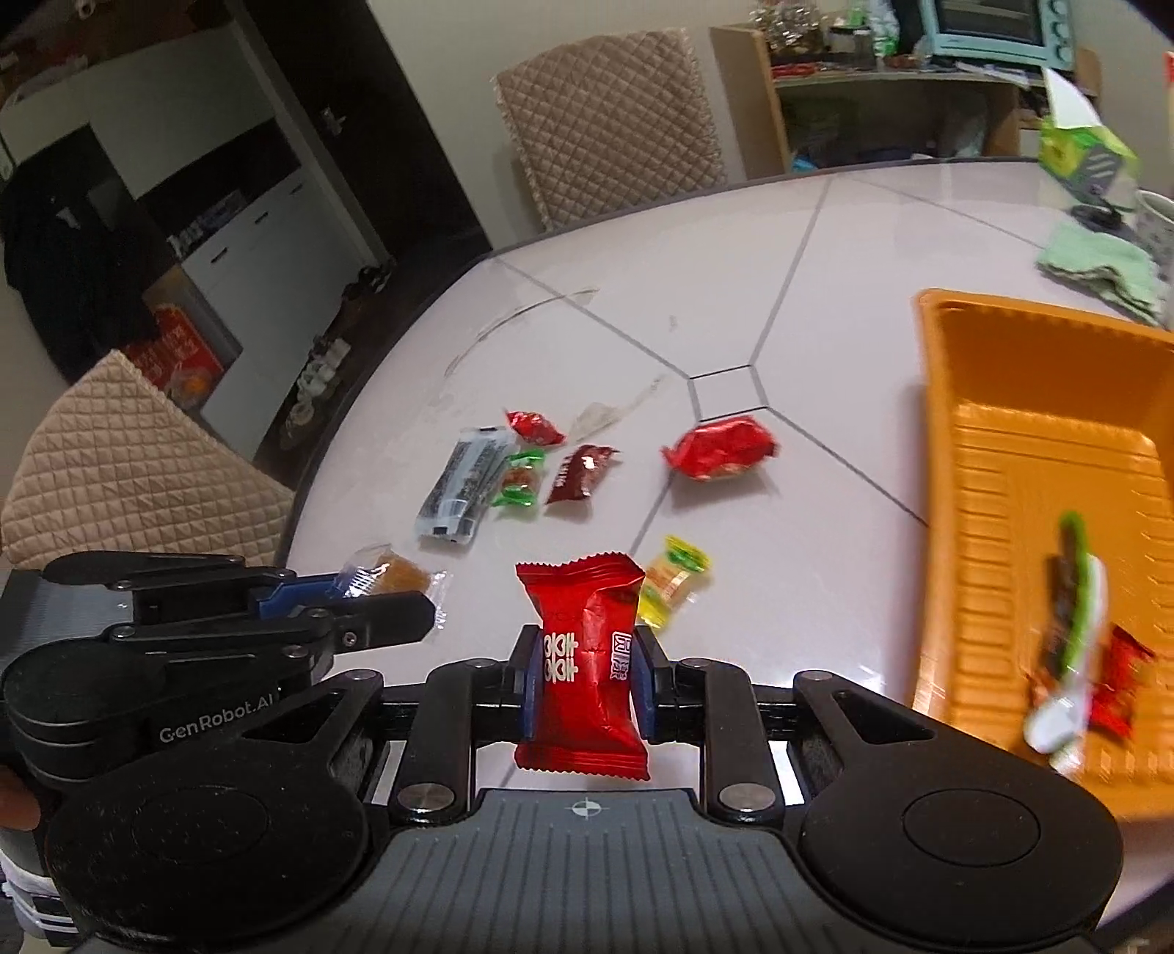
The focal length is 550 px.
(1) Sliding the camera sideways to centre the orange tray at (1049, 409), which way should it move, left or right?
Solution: right
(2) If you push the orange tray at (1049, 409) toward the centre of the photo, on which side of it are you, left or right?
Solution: right
